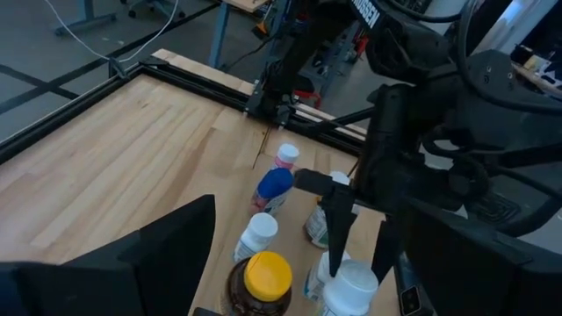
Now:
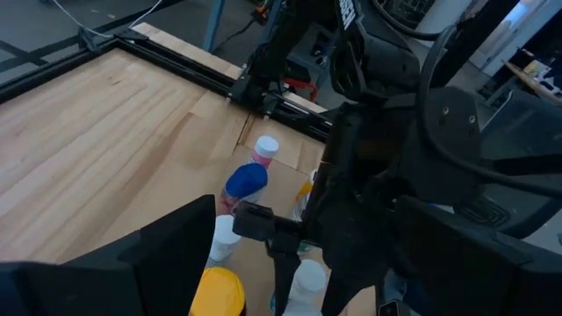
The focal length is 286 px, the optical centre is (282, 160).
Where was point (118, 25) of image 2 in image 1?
[128, 51]
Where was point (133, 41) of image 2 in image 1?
[156, 67]
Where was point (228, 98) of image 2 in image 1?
[245, 113]
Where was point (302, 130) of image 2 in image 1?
[314, 137]
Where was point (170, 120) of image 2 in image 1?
[196, 136]
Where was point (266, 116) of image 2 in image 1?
[281, 126]
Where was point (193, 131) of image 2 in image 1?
[217, 144]
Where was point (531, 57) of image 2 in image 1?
[530, 52]
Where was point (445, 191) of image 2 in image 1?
moved
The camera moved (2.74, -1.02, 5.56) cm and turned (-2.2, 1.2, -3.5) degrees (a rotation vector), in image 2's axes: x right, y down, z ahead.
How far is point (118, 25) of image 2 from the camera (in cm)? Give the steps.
In image 1: (128, 51)
Lens distortion: small
With the camera's turn undone = (128, 51) rotated by (2.2, -1.2, 3.5) degrees = (125, 27)
Shift in x = 125 - 118 = 7 px, too small to triangulate
Depth by eye ≈ 249.9 cm
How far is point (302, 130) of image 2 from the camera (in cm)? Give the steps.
In image 1: (314, 137)
Lens distortion: small
With the camera's turn undone = (314, 137) rotated by (2.2, -1.2, 3.5) degrees = (310, 128)
Shift in x = 310 - 302 = 8 px, too small to triangulate
Depth by eye ≈ 77.9 cm
